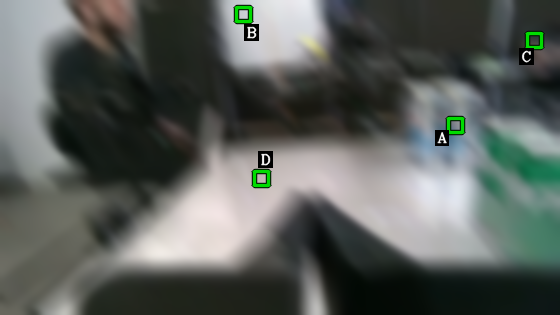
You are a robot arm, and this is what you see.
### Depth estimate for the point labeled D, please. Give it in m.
0.59

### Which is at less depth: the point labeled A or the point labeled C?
point labeled A

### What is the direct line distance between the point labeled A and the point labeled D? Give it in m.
0.39

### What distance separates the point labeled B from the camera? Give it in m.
3.38

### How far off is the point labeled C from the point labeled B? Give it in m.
3.18

